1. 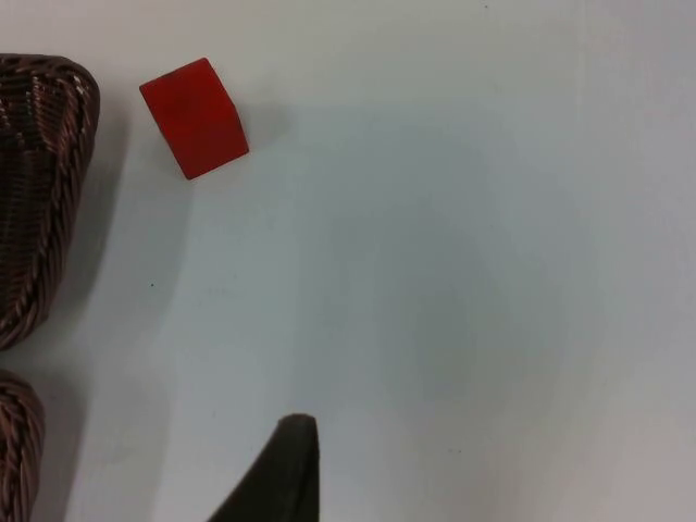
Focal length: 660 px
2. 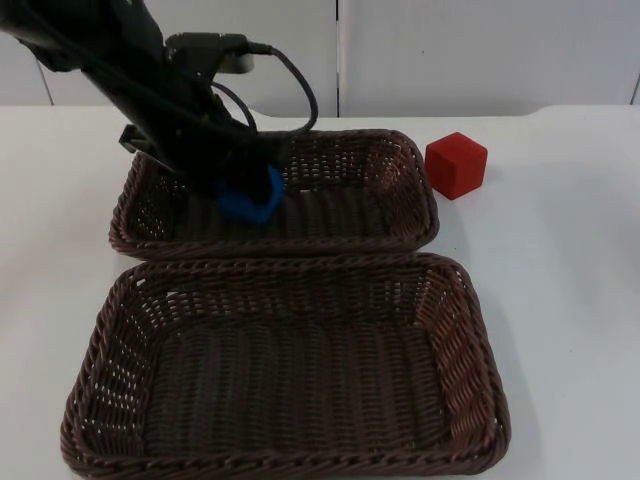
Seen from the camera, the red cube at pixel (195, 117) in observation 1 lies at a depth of 423 mm.
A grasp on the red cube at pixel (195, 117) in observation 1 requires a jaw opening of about 48 mm.
